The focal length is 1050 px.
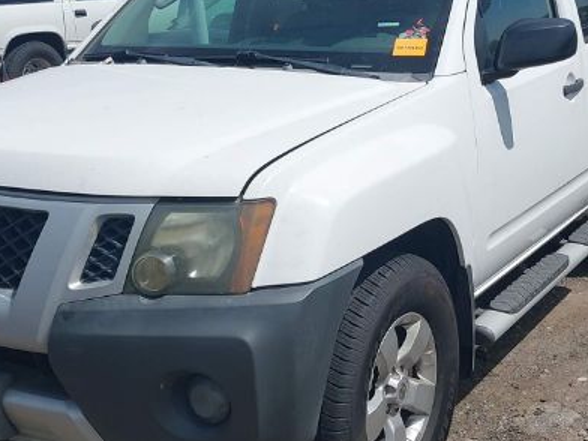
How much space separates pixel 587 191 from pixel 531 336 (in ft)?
2.44

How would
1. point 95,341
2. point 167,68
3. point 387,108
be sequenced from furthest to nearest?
point 167,68, point 387,108, point 95,341

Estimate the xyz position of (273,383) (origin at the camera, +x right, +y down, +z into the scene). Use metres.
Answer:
(-0.05, 0.42, 2.73)

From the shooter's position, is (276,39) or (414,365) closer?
(414,365)

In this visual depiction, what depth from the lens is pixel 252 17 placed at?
417cm

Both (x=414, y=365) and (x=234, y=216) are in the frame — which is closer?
(x=234, y=216)

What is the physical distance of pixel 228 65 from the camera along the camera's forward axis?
3.89 m

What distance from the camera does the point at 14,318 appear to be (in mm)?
2881

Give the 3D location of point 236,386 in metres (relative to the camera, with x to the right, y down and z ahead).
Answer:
(-0.15, 0.42, 2.71)

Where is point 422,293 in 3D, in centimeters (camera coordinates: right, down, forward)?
(40, 23, 326)

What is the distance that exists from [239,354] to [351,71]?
1.34m

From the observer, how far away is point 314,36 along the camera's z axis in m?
3.94

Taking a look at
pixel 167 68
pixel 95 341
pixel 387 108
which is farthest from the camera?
pixel 167 68

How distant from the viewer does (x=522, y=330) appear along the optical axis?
5.05 metres

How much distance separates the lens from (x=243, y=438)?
277 cm

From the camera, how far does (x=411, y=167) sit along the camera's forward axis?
3.26m

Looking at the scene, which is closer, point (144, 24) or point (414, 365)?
point (414, 365)

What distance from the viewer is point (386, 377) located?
127 inches

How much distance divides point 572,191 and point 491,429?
128cm

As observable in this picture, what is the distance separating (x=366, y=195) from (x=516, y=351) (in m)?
2.07

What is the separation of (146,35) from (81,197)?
170 cm

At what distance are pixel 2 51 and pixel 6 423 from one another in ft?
32.2

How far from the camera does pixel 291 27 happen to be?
158 inches
